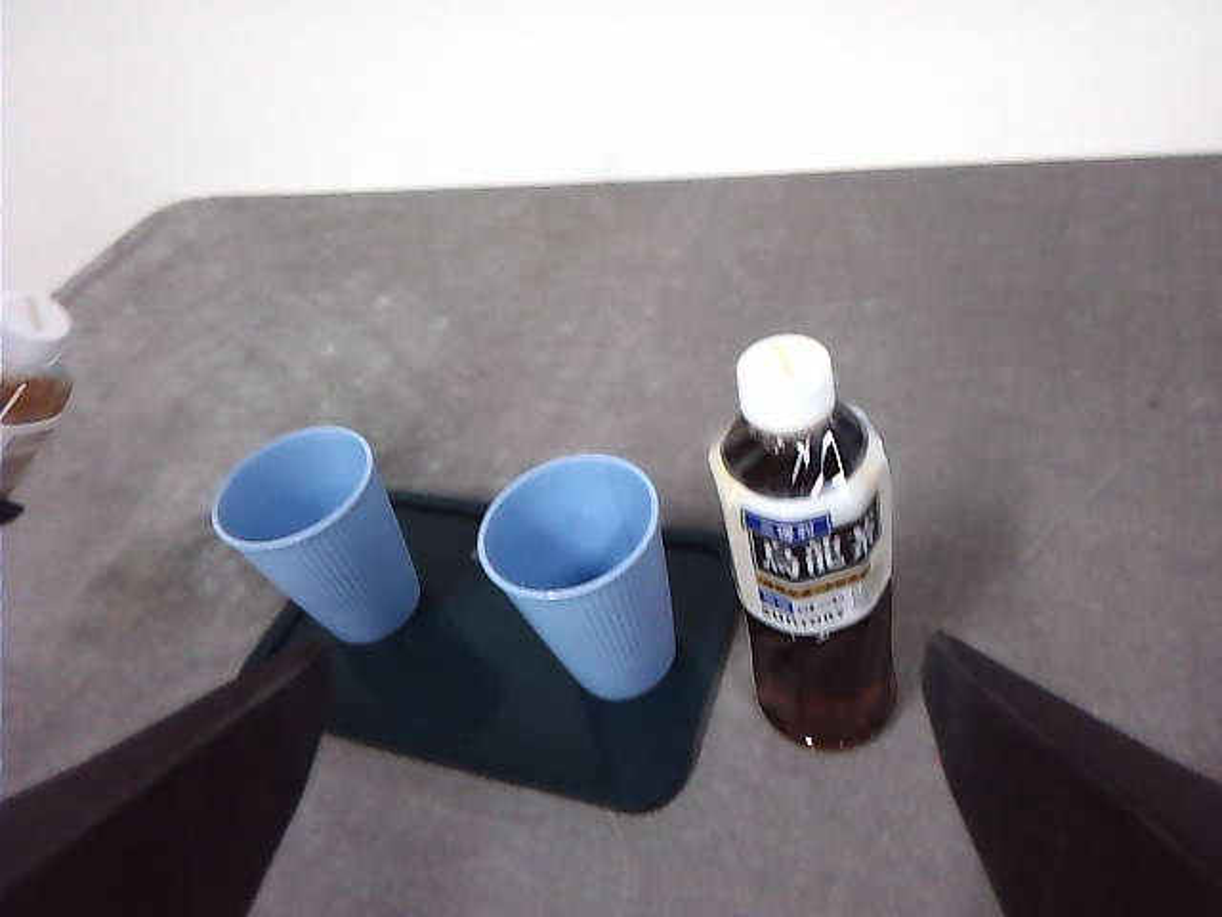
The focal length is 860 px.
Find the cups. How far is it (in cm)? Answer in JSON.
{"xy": [323, 530], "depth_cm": 41.4}
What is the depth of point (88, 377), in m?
0.76
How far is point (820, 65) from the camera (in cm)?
69.6
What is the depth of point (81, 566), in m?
0.59
